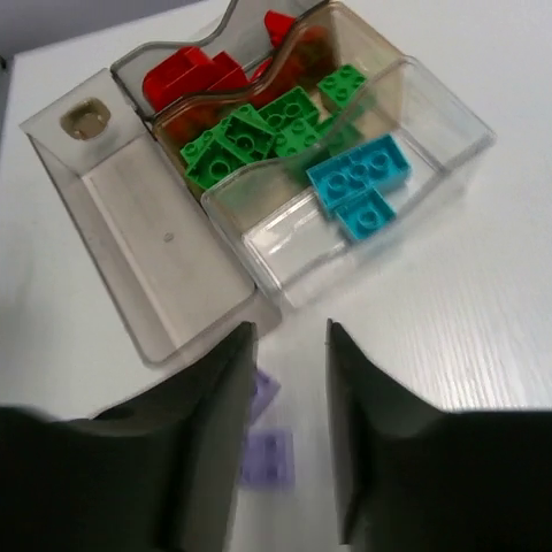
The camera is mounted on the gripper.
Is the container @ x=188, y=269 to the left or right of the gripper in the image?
left

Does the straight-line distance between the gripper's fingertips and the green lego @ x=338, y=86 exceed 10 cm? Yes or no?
yes

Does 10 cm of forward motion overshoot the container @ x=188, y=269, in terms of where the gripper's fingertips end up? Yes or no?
no

